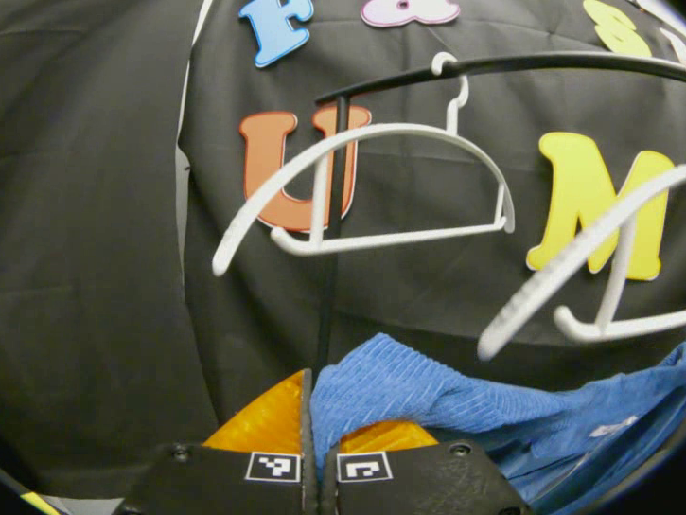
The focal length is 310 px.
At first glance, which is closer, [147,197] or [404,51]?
[404,51]

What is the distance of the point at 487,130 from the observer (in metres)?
0.426

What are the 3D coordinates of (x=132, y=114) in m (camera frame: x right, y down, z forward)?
(-0.436, -0.337, 0.451)

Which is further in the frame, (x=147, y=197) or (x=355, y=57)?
(x=147, y=197)

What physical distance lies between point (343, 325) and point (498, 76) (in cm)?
62.3

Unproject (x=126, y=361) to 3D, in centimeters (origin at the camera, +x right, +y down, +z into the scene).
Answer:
(-51.6, 29.6, 55.5)

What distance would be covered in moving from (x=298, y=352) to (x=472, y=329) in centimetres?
39.3

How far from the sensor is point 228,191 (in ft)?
1.983

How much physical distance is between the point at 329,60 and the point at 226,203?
405 millimetres

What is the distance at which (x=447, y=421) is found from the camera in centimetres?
10.4

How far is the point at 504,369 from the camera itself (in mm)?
515

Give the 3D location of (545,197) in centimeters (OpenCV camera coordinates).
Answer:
(35.4, -11.2, 43.2)

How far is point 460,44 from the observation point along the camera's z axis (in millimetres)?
383

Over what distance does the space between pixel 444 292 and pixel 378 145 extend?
0.322 m

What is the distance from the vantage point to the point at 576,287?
443 millimetres

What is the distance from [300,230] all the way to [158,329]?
446 mm

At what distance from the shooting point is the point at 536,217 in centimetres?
44.9

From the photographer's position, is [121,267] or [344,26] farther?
[121,267]

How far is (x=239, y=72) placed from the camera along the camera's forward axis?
52.2 centimetres

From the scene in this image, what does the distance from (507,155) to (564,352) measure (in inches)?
17.62

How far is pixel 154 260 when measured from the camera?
0.581m
